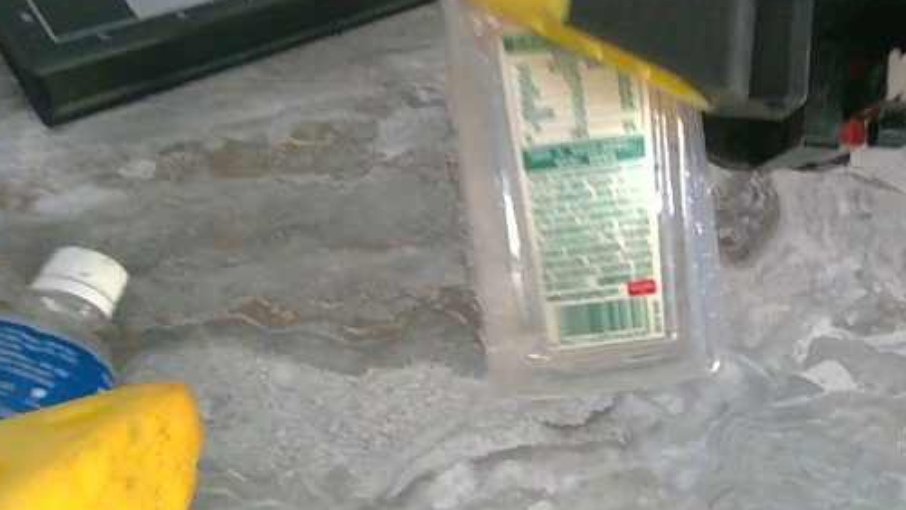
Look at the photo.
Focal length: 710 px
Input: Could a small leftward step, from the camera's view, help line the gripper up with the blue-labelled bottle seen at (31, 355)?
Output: yes
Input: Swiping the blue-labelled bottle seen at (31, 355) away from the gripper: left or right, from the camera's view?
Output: left
